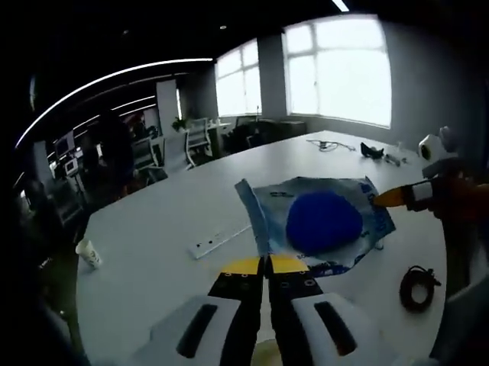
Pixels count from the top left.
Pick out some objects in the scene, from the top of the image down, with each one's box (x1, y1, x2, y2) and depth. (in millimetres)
- green potted plant: [172, 117, 187, 132]; 2819 mm
- office chair: [188, 118, 210, 149]; 2889 mm
- office chair: [164, 132, 196, 175]; 1838 mm
- office chair: [132, 137, 157, 170]; 2146 mm
- black cable: [306, 140, 356, 152]; 1095 mm
- black plastic object: [361, 143, 384, 159]; 892 mm
- white power strip: [189, 223, 251, 259]; 356 mm

